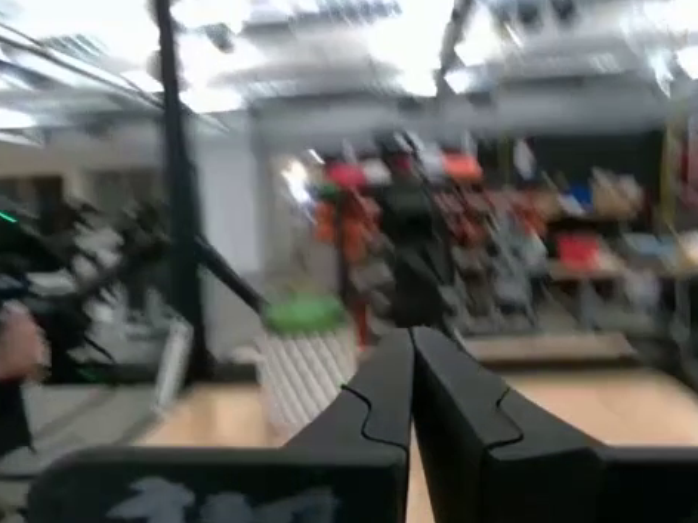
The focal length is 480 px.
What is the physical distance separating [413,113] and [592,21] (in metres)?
1.686

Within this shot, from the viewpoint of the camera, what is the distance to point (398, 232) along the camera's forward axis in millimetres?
589

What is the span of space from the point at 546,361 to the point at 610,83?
4.274 meters

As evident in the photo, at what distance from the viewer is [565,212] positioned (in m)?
3.658

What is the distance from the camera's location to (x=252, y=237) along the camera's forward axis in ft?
16.529

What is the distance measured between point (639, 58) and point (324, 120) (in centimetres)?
285.1

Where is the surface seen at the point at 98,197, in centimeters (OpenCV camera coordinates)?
(-239.1, -61.3, 462.7)

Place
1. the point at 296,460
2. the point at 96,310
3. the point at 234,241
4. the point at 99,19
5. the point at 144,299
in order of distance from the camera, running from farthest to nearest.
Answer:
the point at 234,241
the point at 99,19
the point at 144,299
the point at 96,310
the point at 296,460

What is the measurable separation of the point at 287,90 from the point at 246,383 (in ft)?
14.651

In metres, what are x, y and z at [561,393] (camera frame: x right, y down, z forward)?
(0.291, 0.182, 0.646)

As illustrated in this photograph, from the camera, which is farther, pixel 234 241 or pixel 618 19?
pixel 234 241

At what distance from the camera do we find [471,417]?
6.4 centimetres

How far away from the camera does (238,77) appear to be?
15.777 ft

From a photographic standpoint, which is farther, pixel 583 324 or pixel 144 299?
pixel 144 299

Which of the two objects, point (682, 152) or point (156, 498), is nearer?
point (156, 498)

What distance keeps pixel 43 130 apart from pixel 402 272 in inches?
201.42

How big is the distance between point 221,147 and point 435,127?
2161mm

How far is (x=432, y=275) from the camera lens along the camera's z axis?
524 millimetres

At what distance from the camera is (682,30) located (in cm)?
390.4

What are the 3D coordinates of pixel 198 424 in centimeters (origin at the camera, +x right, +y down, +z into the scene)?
(-19.9, 21.7, 63.6)

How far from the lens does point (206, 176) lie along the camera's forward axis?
16.343 feet

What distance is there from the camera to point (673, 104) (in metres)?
3.959

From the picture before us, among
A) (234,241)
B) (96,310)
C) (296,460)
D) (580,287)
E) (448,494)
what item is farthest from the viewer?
(234,241)
